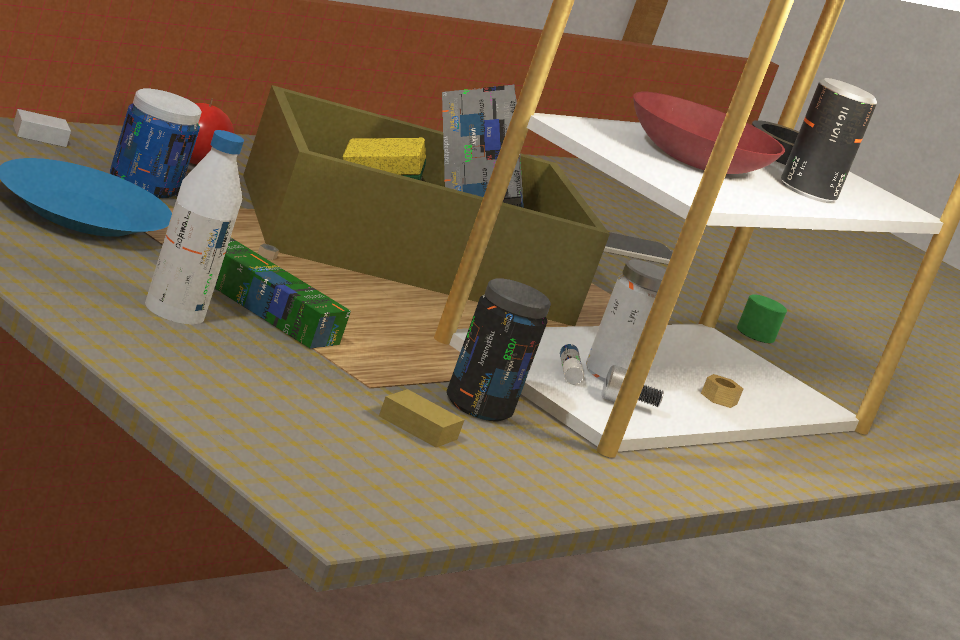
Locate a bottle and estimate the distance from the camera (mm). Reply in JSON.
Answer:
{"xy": [198, 234], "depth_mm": 2086}

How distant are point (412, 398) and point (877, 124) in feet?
9.523

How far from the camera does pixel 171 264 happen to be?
2.100 meters

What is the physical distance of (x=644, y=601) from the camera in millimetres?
3796

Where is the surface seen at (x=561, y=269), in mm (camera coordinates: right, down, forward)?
(95, -59, 2497)

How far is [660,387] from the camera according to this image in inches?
93.73

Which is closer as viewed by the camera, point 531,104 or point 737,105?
point 737,105

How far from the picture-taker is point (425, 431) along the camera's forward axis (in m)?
2.042

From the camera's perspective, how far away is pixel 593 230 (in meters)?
2.486

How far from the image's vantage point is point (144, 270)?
2.222 meters

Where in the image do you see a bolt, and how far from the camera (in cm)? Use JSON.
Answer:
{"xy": [616, 384], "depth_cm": 226.1}

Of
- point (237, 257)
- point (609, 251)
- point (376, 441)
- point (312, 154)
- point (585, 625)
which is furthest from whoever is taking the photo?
point (585, 625)

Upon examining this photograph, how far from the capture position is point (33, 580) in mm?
3064

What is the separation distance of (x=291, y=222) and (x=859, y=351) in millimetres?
853

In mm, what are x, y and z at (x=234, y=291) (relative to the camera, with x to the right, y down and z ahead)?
(-254, -29, 2220)

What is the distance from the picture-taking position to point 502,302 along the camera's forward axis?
2.110 metres

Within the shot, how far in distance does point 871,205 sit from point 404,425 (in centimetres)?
65.4

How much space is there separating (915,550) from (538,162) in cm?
209.0

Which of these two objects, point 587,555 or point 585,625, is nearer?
point 585,625
